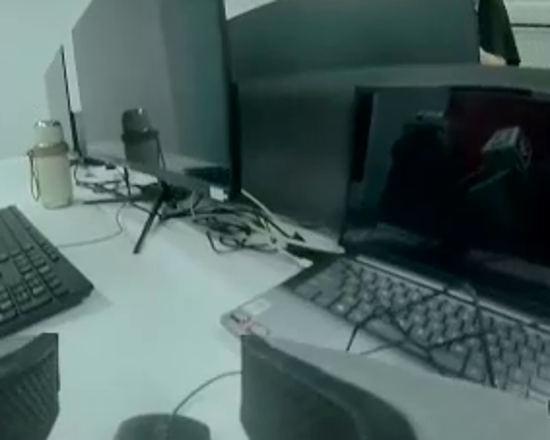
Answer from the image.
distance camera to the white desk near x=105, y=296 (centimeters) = 29.9
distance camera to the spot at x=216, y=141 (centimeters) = 31.8
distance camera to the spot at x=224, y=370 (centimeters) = 23.8
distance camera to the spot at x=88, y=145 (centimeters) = 68.2
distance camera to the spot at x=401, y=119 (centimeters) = 36.7
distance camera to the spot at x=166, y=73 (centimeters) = 34.2
